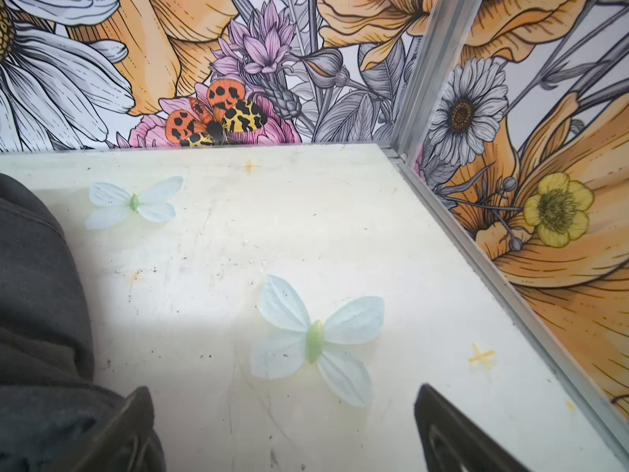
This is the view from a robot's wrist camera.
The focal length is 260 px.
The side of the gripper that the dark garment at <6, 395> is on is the left.
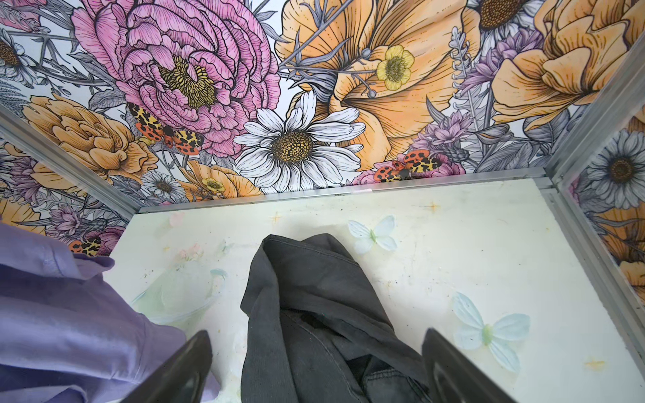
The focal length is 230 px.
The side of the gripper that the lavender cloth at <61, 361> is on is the left.
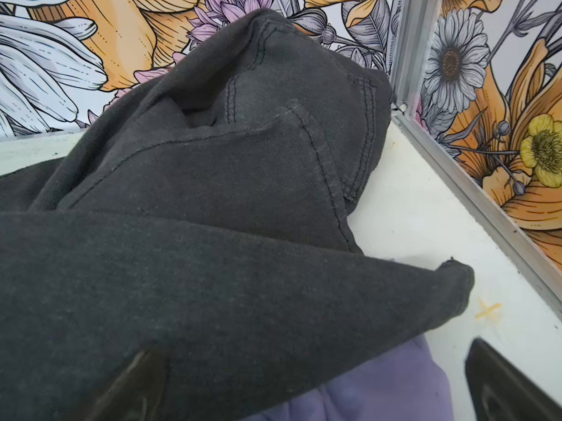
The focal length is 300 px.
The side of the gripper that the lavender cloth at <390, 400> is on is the right.
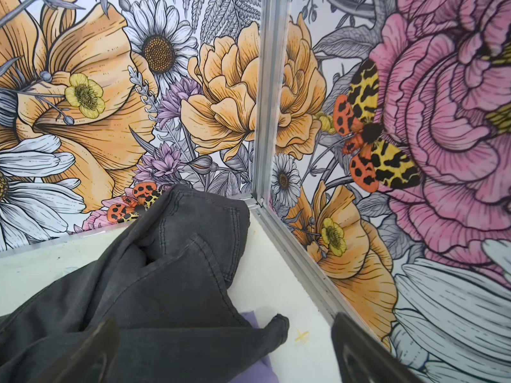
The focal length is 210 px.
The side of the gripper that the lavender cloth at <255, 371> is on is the right.
